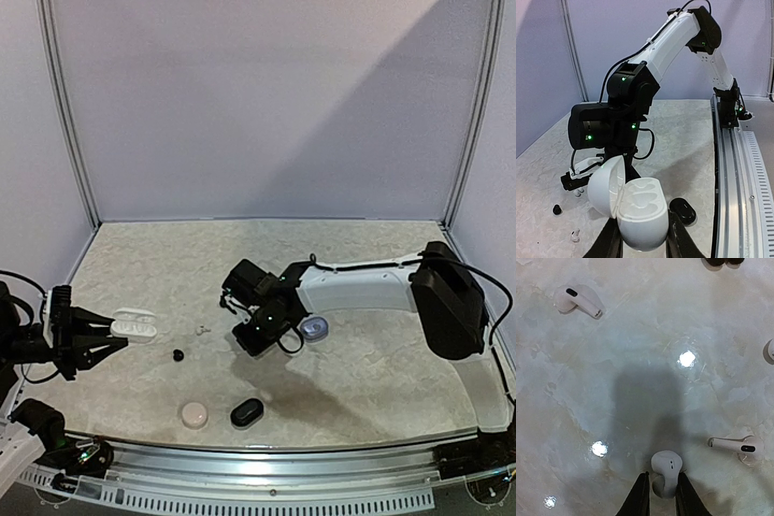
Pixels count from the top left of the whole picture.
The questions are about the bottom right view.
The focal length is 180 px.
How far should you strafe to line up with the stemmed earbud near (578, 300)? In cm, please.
Left by 4.6 cm.
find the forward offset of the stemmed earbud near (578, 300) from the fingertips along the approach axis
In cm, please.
About 3.6 cm.
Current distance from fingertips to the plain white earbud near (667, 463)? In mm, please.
About 12 mm.
